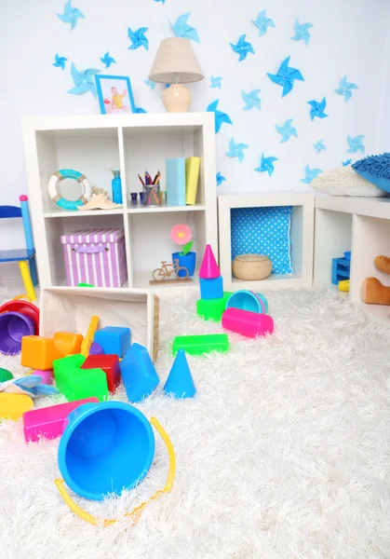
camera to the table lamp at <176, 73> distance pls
~261.2 cm
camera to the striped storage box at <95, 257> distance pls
~258.5 cm
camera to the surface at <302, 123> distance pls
~292.1 cm
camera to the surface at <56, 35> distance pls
~271.1 cm
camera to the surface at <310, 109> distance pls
~290.7 cm
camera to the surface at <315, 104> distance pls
~290.3 cm
